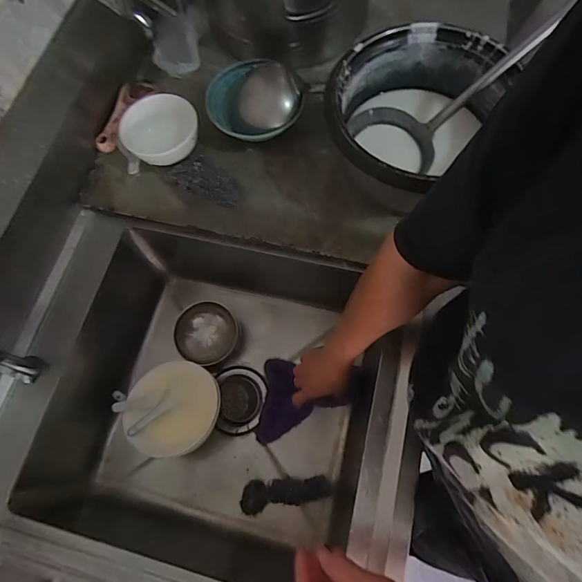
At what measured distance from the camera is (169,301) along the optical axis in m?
0.780

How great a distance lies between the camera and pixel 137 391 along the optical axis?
654mm

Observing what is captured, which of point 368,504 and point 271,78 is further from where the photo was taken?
point 271,78

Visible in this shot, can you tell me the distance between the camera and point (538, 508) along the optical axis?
18.6 cm

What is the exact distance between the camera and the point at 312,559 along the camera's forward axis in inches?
14.74

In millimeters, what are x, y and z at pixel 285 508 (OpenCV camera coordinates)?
(-10, 353, 643)

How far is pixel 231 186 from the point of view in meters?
0.588

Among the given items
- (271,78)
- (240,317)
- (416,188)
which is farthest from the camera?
(240,317)

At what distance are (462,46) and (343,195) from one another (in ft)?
0.808

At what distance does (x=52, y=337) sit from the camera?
0.655 m

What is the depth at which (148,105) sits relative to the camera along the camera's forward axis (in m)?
0.588

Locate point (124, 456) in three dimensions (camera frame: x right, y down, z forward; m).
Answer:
(-0.290, 0.287, 0.687)

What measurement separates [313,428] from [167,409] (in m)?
0.246

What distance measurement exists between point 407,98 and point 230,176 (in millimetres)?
294

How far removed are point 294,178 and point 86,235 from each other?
33.3 cm

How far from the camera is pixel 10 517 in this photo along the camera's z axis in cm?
48.3

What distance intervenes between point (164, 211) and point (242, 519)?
498 millimetres

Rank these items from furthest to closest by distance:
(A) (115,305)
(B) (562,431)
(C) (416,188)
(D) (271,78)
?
(A) (115,305) → (D) (271,78) → (C) (416,188) → (B) (562,431)

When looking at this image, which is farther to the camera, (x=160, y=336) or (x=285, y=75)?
(x=160, y=336)

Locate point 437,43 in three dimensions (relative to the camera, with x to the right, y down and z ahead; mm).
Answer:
(197, -334, 534)

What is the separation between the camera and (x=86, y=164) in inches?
24.31

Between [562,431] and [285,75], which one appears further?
[285,75]

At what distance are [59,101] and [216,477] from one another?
635 mm
